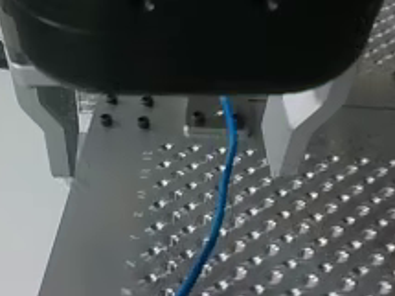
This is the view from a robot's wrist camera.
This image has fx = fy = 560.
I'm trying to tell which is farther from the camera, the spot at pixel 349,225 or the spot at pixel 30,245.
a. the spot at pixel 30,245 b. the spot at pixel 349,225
a

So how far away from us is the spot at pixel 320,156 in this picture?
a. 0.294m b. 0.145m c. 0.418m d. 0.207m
c

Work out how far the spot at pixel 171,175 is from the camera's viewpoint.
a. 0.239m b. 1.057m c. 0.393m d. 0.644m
c

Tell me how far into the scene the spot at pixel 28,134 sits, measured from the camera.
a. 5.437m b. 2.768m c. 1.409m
c

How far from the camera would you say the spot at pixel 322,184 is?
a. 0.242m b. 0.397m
b

